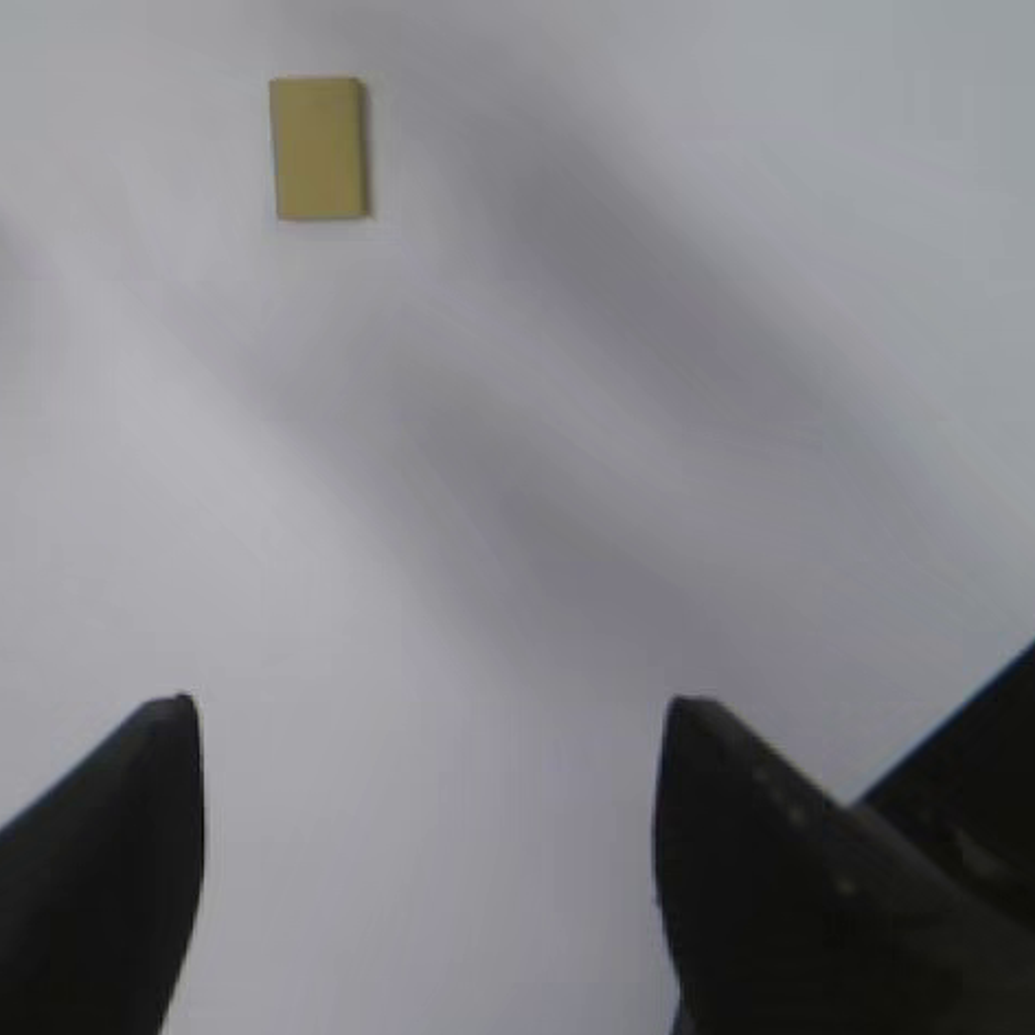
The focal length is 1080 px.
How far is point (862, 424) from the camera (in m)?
0.27
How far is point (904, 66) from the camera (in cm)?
25.4
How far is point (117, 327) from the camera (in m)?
0.27
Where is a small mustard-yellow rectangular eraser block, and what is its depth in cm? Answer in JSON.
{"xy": [316, 110], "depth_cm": 24.5}
